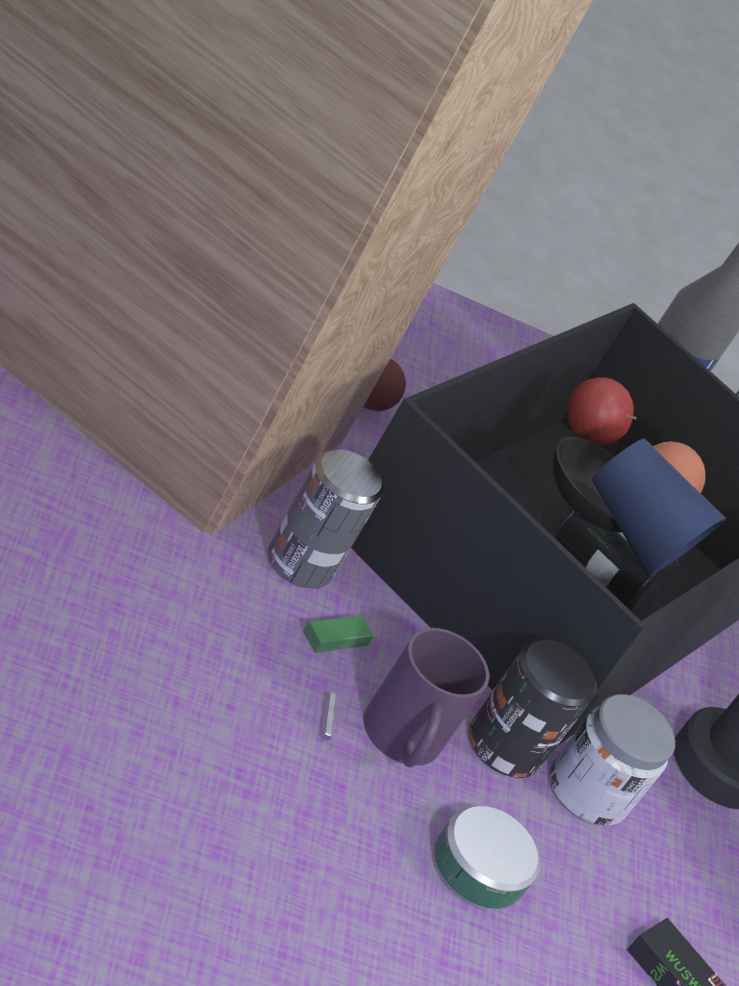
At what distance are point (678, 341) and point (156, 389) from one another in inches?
24.10

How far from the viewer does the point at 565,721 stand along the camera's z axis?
5.662 feet

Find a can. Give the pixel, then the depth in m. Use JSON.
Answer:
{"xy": [532, 708], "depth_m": 1.717}

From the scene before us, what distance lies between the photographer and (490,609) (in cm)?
181.9

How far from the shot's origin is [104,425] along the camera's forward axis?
1.843 m

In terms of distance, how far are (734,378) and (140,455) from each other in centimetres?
206.1

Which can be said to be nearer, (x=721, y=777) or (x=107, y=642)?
(x=107, y=642)

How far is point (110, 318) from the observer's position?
1788 millimetres

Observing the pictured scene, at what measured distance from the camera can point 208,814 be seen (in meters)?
1.600

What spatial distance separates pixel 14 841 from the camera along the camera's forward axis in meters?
1.504

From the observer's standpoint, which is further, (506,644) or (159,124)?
(506,644)

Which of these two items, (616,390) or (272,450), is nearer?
(272,450)

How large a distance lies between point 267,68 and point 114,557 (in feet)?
1.473

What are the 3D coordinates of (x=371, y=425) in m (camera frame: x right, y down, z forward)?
(0.002, -0.069, 2.056)

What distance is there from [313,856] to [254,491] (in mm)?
384

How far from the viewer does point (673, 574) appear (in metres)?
2.000

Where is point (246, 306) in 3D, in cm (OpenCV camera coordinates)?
(-10.4, -15.8, 170.5)

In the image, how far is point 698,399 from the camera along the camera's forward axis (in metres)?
2.082
